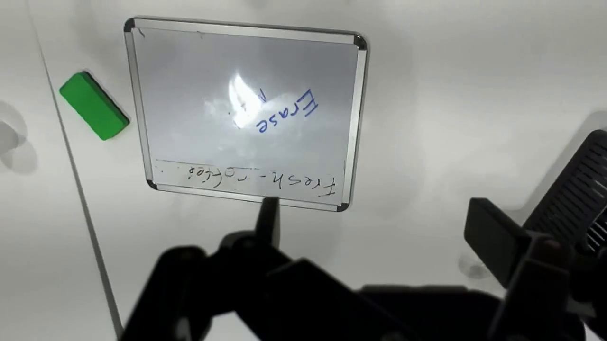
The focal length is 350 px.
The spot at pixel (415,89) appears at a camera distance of 50.4 centimetres.
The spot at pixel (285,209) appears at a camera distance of 61.6 centimetres.
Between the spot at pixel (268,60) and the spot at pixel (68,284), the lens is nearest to the spot at pixel (268,60).
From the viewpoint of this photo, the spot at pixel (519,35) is 45.9 centimetres away.
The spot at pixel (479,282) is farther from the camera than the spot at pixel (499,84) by 14.5 centimetres.
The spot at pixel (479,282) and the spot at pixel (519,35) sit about 42.1 centimetres from each other.
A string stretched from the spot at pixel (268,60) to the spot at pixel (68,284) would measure 67.4 centimetres.
